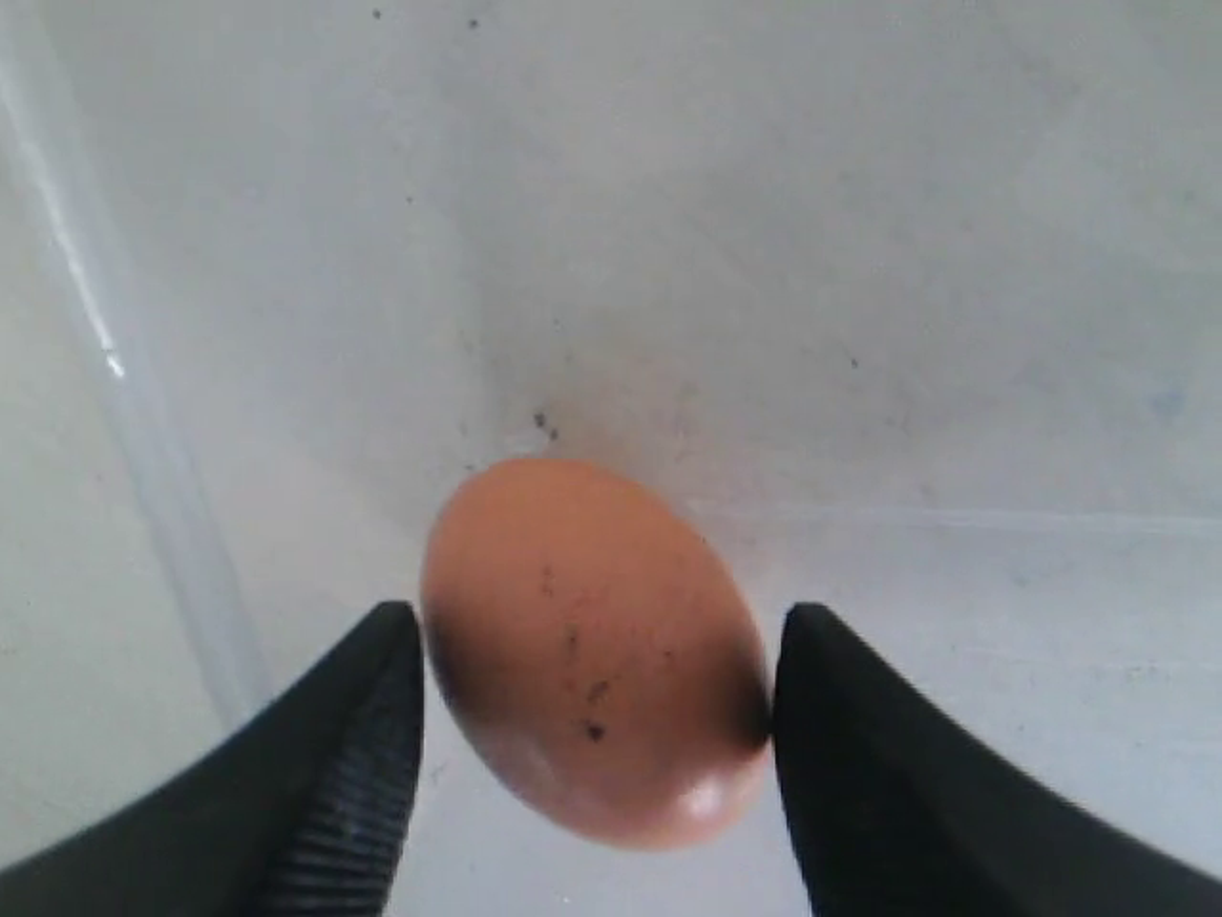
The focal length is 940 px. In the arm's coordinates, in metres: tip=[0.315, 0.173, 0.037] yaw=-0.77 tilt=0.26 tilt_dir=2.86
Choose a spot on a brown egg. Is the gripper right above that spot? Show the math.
Brown egg: at (590, 648)
Spot straight below the gripper: (604, 668)
Offset right in the image ≈ -0.001 m
Offset up in the image ≈ 0.008 m
Image right, in the arm's axes = (cos(yaw), sin(yaw)) = (cos(-0.77), sin(-0.77)) = (0.718, -0.696)
Image up, in the arm's axes = (-sin(yaw), cos(yaw)) = (0.696, 0.718)
Move = offset right · image right + offset up · image up = -0.001 · (0.718, -0.696) + 0.008 · (0.696, 0.718) = (0.005, 0.006) m
Target = tip + move = (0.315, 0.173) + (0.005, 0.006) = (0.320, 0.179) m
Length of the move = √(0.005² + 0.006²) = 0.008 m
Lined up (within 0.02 m)? 0.008 < 0.02, so yes
